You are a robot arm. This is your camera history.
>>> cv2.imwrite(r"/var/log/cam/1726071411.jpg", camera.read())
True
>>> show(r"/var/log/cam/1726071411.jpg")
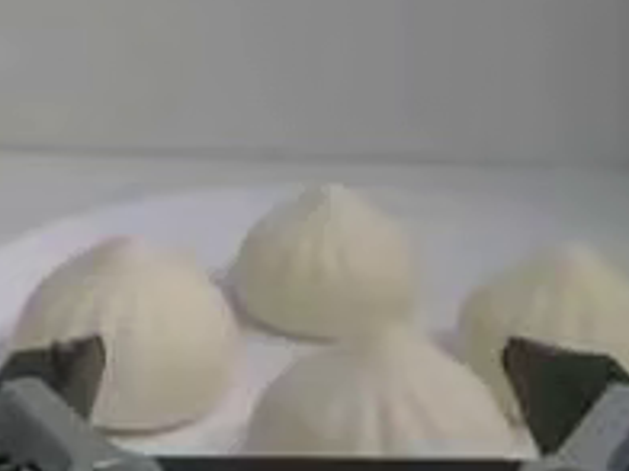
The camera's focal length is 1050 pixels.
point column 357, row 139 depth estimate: 66cm
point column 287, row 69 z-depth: 64cm
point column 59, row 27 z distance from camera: 62cm
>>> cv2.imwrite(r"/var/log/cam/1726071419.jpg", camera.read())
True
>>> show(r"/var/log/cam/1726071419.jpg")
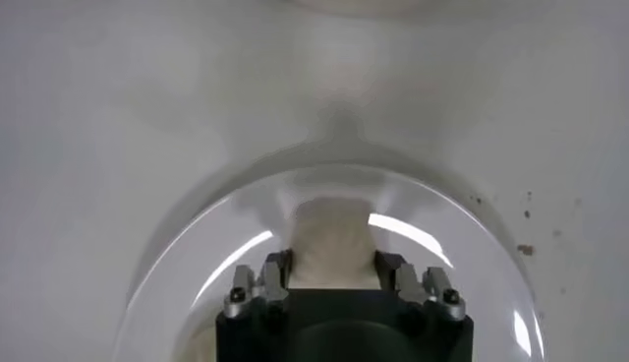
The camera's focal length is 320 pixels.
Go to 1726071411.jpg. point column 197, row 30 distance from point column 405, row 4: 13cm
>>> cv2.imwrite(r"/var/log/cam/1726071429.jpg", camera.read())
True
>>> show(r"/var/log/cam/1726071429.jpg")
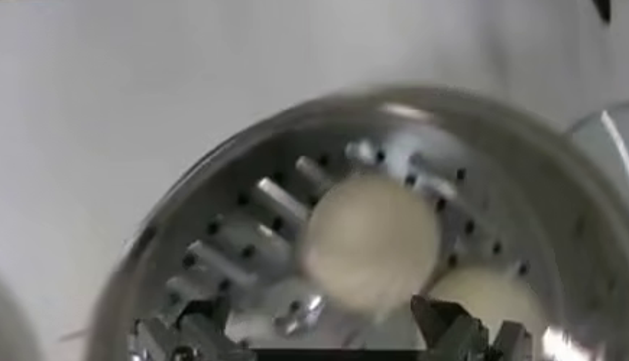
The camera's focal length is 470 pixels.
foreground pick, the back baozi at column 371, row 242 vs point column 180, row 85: The back baozi at column 371, row 242
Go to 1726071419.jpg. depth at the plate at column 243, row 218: 24cm
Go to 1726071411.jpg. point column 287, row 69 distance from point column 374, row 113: 6cm
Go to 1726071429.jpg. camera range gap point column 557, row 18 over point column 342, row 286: 22cm
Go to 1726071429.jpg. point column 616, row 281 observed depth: 27cm
